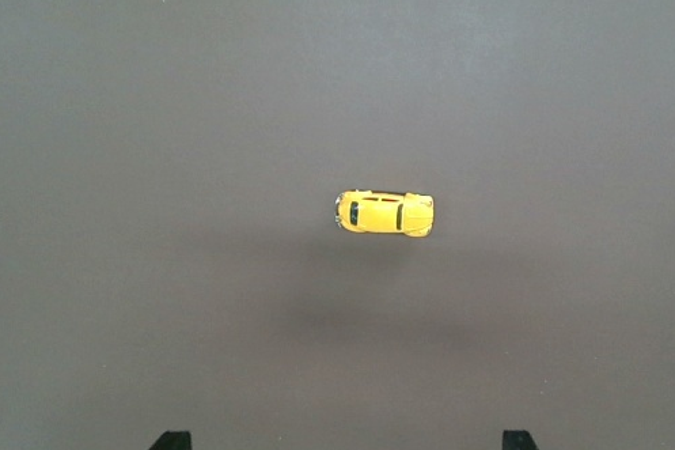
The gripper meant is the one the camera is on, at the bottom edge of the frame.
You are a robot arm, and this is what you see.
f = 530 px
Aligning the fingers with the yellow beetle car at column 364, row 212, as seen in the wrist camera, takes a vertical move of fifty-five millimetres up.
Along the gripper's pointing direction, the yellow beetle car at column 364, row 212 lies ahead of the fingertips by four hundred fifteen millimetres.
